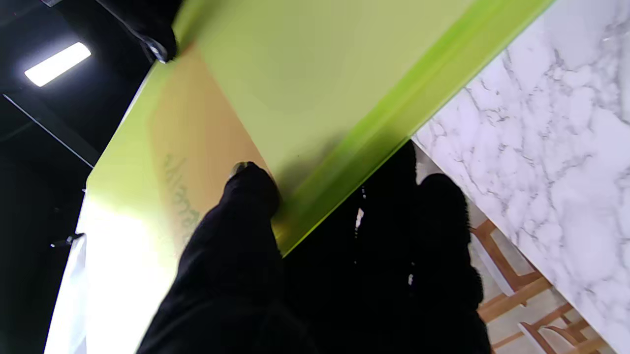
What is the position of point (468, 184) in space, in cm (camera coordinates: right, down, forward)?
(27.1, -0.6, 45.7)

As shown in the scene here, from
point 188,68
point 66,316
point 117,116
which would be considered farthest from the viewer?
point 117,116

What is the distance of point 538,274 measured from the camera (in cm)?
45.9

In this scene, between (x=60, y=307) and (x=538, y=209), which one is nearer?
(x=538, y=209)

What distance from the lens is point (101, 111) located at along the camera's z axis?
131.04 inches

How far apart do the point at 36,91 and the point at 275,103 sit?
3716mm

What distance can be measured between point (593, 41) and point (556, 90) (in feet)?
0.16

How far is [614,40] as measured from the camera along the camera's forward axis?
0.18 m

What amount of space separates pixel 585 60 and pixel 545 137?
86mm

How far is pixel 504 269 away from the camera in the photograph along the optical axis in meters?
0.49

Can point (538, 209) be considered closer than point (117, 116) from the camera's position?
Yes

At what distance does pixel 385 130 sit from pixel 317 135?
34 mm

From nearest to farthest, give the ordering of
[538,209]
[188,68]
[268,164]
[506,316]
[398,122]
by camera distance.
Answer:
[398,122], [268,164], [188,68], [538,209], [506,316]

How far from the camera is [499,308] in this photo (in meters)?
0.46

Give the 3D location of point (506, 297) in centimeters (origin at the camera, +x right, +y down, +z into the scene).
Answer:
(34.5, 19.2, 46.6)

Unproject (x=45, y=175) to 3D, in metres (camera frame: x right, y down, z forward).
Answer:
(-2.841, -0.135, 2.847)

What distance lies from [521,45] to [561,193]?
0.16 meters

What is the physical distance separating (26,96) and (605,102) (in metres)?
3.71

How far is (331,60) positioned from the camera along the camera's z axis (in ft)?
0.41

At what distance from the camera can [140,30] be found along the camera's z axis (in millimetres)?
172

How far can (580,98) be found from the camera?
0.716ft

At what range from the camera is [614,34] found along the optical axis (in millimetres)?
177

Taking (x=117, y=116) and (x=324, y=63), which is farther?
(x=117, y=116)
